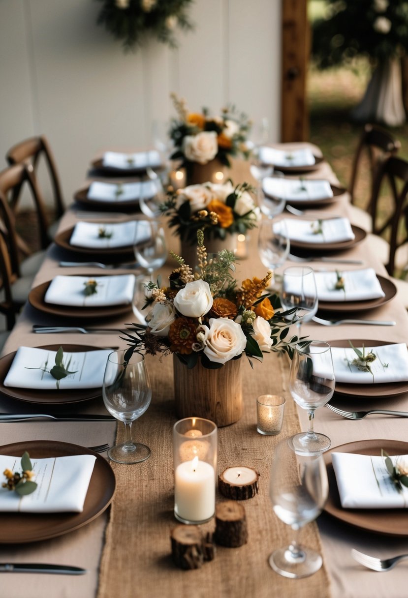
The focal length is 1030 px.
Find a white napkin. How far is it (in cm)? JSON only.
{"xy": [99, 299], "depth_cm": 227.9}
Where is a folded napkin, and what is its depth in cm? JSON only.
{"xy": [47, 359], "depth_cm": 202.9}
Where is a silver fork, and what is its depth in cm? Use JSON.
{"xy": [352, 321], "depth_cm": 219.2}
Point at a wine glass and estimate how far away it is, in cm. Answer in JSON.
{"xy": [297, 504], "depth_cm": 154.9}
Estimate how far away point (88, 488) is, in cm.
170.2
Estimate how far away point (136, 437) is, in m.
1.842
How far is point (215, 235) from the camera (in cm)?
240.4
